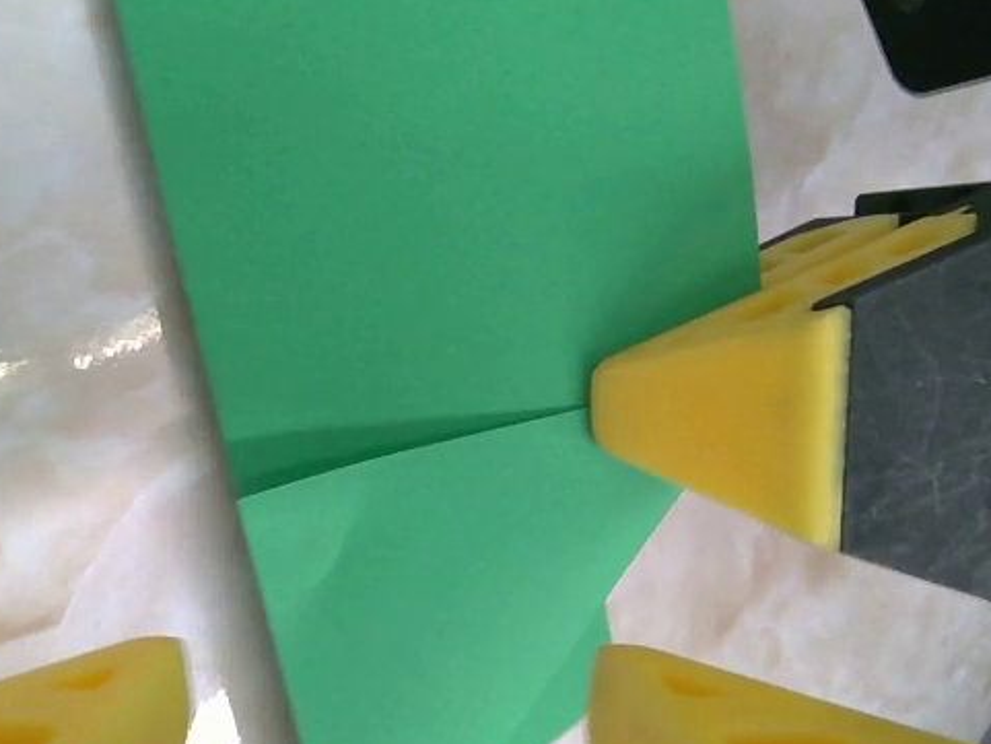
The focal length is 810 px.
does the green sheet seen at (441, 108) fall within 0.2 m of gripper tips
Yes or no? yes
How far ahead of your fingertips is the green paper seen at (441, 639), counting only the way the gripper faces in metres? 0.045
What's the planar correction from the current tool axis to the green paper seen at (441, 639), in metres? right: 0.009 and down: 0.036
